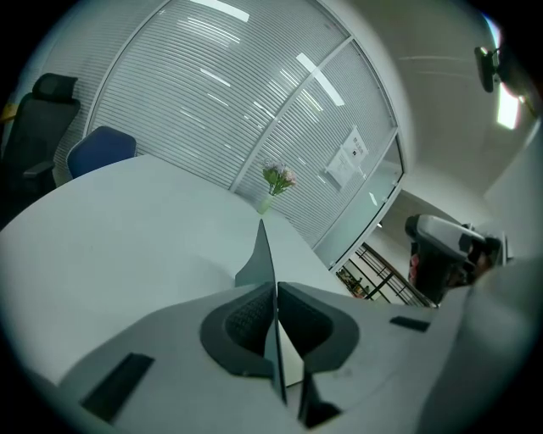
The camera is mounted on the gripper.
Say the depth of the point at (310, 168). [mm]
895
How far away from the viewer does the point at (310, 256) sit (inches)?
23.9
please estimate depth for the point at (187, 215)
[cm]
33.6
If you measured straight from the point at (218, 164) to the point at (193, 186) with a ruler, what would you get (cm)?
24.1
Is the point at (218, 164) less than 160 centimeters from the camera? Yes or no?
Yes
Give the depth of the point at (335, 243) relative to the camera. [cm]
164.6
